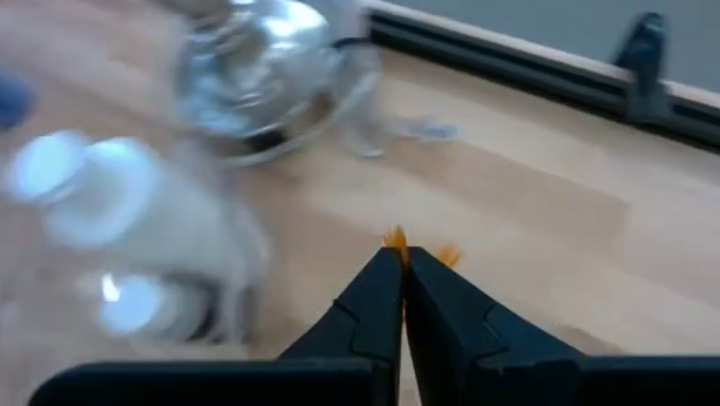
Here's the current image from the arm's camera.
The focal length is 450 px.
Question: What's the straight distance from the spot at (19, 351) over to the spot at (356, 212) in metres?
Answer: 0.268

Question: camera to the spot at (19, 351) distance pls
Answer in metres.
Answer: 0.333

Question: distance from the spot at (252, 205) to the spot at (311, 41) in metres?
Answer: 0.129

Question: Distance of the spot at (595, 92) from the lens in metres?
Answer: 0.296

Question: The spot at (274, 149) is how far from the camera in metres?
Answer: 0.332

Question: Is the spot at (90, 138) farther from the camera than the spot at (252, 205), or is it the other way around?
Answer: spot at (90, 138)

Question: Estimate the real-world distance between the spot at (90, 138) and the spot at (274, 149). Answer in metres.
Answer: 0.178

